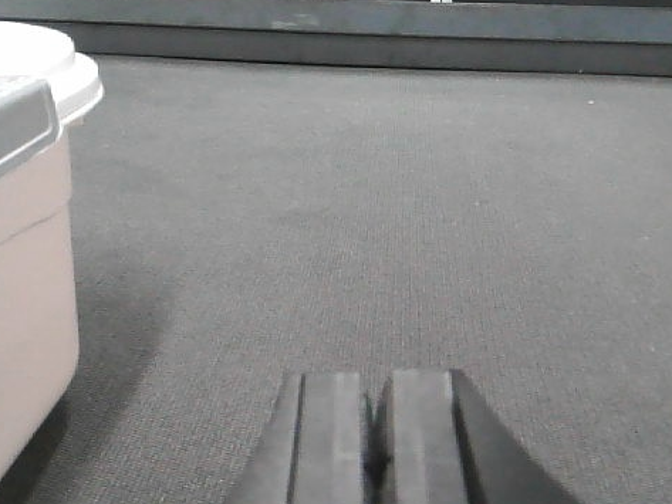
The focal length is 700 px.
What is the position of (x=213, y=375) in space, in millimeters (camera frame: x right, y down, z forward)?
(-59, 60, 348)

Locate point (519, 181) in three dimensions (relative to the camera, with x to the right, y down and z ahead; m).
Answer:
(0.151, -0.059, 0.573)

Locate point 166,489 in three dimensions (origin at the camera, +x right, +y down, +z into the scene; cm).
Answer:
(-6.6, 9.3, 28.4)

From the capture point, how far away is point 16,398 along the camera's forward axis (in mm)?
268

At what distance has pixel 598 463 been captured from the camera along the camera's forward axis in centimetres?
29.2

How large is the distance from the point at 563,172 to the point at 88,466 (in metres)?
0.44

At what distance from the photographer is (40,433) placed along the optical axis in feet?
1.03

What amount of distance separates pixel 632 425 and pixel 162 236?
31.7 centimetres

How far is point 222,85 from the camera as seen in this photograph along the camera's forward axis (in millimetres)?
850

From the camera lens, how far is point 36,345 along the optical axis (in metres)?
0.28

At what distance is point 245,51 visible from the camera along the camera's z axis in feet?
2.98

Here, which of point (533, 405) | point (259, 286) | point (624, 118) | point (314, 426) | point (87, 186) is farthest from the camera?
point (624, 118)

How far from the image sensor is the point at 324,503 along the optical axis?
8.2cm

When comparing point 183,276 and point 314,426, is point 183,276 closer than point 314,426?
No

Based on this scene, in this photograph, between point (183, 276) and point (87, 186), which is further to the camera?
point (87, 186)

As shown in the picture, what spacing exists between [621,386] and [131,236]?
0.32m

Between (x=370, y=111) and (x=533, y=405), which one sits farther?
(x=370, y=111)

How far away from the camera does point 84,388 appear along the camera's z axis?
0.34 m

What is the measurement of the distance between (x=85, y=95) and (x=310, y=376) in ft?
0.64

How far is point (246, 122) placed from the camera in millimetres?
716

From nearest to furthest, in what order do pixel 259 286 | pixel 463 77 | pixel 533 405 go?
1. pixel 533 405
2. pixel 259 286
3. pixel 463 77

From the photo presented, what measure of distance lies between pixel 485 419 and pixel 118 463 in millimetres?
238

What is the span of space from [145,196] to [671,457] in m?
0.41
